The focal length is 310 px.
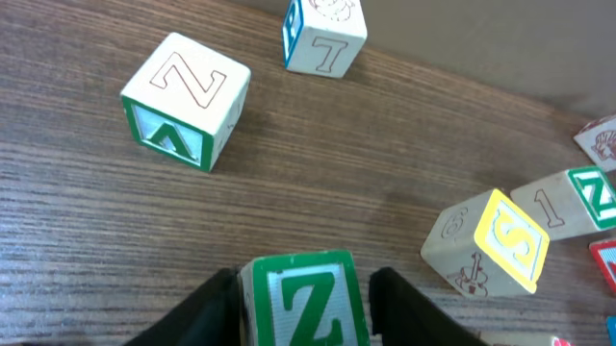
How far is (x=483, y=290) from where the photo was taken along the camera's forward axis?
123mm

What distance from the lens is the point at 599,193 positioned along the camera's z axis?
14.4 cm

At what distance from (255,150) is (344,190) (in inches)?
1.68

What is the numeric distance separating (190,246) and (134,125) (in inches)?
1.81

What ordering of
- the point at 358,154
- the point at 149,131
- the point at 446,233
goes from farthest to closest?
the point at 358,154 > the point at 446,233 > the point at 149,131

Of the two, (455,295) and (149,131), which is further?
(455,295)

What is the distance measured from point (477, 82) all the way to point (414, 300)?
19.1cm

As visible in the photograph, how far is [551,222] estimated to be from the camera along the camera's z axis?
0.150 metres

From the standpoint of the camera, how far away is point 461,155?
176mm

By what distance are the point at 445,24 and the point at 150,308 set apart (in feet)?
0.640

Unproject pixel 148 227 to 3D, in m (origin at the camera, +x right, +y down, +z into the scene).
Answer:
(-0.055, 0.018, 0.107)

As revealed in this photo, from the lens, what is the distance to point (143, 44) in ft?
0.448

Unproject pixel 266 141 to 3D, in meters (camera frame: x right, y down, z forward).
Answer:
(-0.019, -0.014, 0.137)

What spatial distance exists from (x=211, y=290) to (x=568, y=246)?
19.7 cm

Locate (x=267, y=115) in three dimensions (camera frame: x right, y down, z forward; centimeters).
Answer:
(-1.9, -2.7, 14.3)

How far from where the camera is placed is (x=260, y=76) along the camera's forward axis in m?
0.151

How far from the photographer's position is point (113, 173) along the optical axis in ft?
0.363

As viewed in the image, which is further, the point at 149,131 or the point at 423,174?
the point at 423,174

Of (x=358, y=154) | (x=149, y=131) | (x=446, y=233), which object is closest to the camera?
(x=149, y=131)

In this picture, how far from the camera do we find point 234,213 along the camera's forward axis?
119 mm

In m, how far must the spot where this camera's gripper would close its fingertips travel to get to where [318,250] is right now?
0.031

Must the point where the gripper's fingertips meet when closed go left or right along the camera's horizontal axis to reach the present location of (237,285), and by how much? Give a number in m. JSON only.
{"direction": "left", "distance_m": 0.020}

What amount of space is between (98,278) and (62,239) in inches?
0.67

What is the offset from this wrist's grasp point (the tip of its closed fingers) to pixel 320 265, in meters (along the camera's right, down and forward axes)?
(0.004, -0.011, -0.019)

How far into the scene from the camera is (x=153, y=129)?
0.104m

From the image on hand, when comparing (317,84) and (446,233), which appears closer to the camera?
(446,233)

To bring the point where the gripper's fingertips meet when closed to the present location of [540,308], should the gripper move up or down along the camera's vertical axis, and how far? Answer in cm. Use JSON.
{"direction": "down", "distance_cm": 3.2}
